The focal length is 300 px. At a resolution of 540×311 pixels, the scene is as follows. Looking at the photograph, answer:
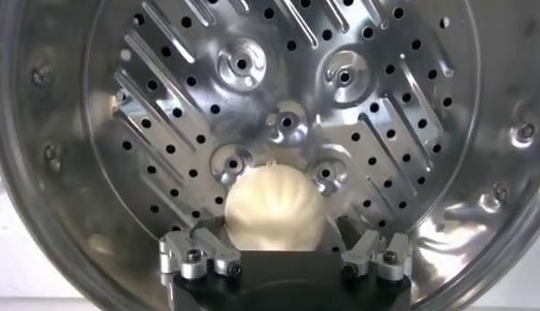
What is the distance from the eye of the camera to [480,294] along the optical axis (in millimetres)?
187

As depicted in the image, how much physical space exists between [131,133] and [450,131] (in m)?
0.239

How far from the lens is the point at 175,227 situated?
0.803 feet

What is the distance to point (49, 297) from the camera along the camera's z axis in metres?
0.441

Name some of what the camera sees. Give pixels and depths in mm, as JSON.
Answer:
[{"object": "steamer", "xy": [274, 102], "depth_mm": 213}]

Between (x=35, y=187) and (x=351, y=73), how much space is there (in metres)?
0.203

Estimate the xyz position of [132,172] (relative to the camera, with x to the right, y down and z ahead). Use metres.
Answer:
(-0.105, 0.013, 0.225)

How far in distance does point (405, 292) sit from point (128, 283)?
6.26 inches

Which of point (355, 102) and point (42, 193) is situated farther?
point (355, 102)

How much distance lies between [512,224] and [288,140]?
0.489 feet

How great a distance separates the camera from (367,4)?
19.4cm

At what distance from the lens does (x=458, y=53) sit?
20.6 centimetres

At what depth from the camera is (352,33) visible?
0.200 metres

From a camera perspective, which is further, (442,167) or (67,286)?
(67,286)

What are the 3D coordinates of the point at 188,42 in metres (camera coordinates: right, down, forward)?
(-0.055, -0.076, 0.197)

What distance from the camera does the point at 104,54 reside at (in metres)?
0.194

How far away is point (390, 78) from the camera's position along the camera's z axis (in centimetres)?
21.1

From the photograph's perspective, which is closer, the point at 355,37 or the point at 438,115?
the point at 355,37
